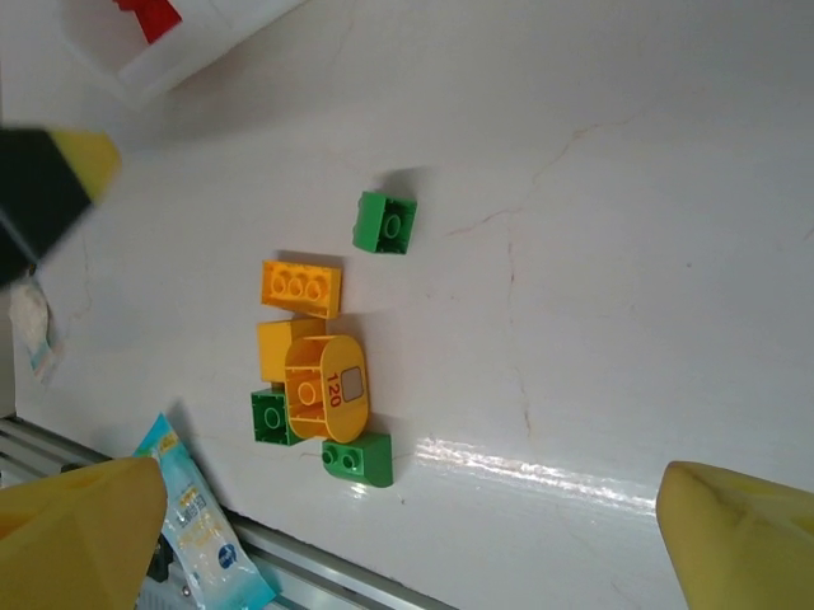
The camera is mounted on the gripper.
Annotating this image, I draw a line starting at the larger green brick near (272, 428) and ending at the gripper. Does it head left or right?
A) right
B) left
A
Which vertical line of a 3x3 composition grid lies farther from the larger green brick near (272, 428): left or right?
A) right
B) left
A
